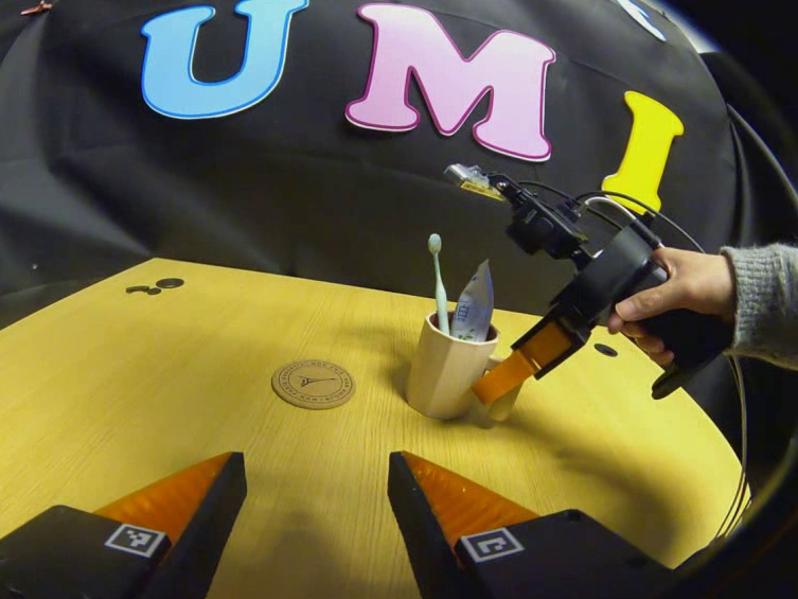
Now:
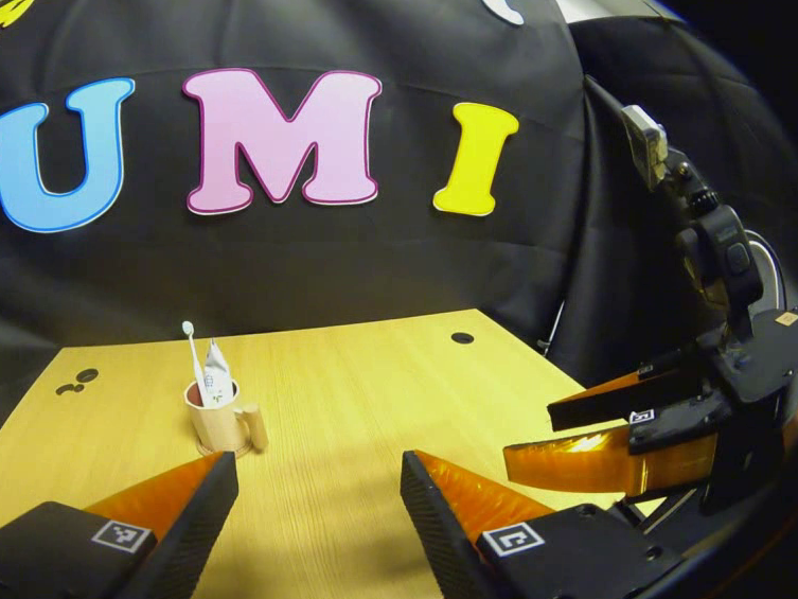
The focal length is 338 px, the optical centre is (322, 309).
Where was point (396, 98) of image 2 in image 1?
[569, 70]
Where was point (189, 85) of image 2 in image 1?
[364, 10]
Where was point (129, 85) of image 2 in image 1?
[303, 1]
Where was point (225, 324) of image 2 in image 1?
[343, 270]
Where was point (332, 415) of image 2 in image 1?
hidden
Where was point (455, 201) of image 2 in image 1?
[624, 191]
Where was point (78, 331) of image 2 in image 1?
[179, 241]
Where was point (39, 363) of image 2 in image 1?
[123, 265]
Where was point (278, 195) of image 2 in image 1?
[446, 127]
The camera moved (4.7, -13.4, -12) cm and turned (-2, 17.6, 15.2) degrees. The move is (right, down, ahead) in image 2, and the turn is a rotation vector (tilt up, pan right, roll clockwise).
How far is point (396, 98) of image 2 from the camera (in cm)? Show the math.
Same point in image 1: (569, 70)
Lens distortion: too large to triangulate
Estimated depth ≈ 53.1 cm
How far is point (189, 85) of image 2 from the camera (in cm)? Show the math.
Same point in image 1: (364, 10)
Lens distortion: too large to triangulate
Estimated depth ≈ 43.1 cm
